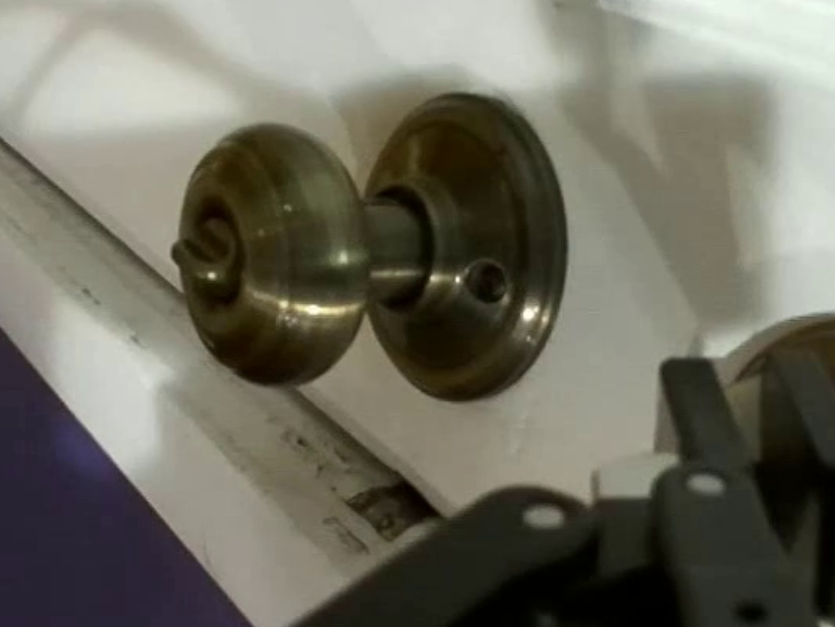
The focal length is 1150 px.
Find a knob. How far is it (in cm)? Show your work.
Location: (433, 257)
Opposite edges: (174, 246), (564, 246)
Size in the image = 564 - 174 = 390 px
Real size ~ 7.6 cm
Distance from the camera = focal length * real size / size in the image = 1150 * 7.6 / 390 = 22.4 cm
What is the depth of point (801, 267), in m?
0.197
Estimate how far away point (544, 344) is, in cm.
24.1
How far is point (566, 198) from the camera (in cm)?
23.6
